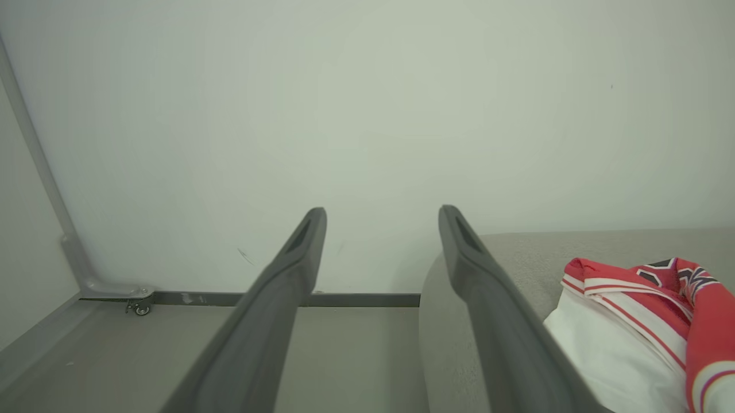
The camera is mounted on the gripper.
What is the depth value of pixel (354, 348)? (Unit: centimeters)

Roughly 74.7 centimeters from the viewpoint.

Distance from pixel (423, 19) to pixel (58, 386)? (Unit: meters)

My estimate is 1.163 meters.

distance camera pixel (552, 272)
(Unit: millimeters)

394 millimeters or so.

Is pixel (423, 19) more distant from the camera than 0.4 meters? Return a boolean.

true

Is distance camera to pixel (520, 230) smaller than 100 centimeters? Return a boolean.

true

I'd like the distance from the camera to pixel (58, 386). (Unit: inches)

Roughly 24.6 inches.

